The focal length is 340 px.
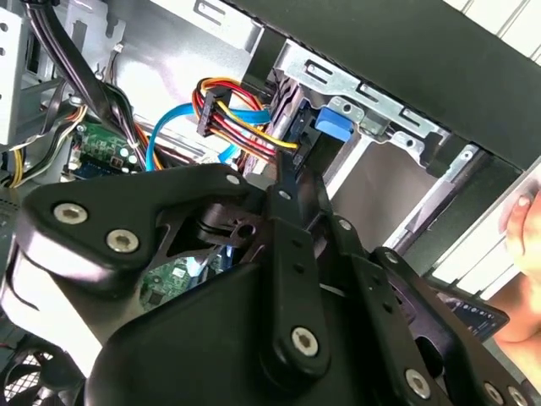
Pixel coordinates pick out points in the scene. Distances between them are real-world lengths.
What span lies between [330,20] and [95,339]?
123 millimetres

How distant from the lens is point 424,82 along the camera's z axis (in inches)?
5.19

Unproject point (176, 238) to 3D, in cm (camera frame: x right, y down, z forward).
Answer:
(-2.8, 1.1, 10.1)

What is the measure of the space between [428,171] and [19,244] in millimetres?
155

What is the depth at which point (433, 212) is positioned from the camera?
165 mm

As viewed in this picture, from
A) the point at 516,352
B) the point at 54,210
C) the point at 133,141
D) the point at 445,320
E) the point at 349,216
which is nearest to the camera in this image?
the point at 54,210

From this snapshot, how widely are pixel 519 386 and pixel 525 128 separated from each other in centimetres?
10.6

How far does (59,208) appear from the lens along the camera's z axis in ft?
0.227

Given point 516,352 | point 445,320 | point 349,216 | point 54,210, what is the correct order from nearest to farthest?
1. point 54,210
2. point 445,320
3. point 349,216
4. point 516,352

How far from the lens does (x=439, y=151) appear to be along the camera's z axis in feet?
0.496

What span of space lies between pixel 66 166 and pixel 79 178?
0.016 meters

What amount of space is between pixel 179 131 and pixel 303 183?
0.204 metres

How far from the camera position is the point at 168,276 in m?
0.392

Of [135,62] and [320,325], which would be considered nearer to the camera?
[320,325]

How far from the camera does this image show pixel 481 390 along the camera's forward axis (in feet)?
0.250

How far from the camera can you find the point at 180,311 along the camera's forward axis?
0.067 meters

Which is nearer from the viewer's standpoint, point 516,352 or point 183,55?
point 183,55

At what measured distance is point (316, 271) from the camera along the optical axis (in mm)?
85

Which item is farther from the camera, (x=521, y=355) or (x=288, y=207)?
(x=521, y=355)

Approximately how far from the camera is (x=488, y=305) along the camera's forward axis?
1.394ft

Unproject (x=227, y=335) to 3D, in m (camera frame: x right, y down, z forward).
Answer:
(-0.008, 0.027, 0.067)

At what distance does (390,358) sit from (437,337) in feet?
0.115

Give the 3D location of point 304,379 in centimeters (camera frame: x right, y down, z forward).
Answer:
(0.6, 3.2, 6.0)
